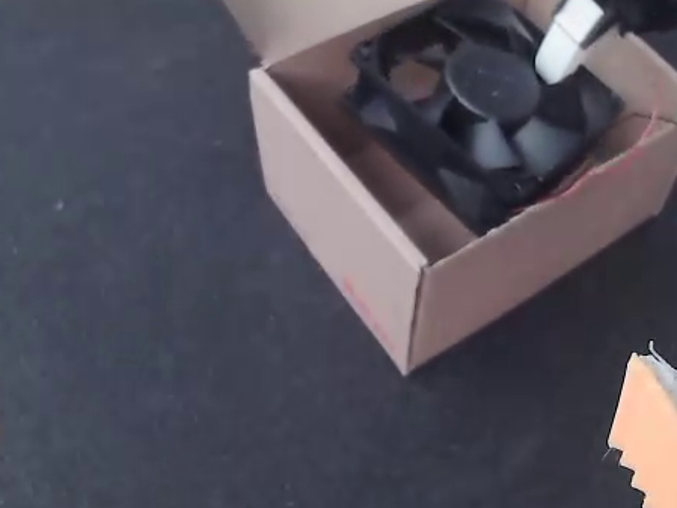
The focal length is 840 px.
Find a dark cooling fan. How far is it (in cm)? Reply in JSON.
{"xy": [448, 91], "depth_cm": 35.7}
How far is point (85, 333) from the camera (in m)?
0.389
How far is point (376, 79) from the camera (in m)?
0.363
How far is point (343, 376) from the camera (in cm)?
37.3
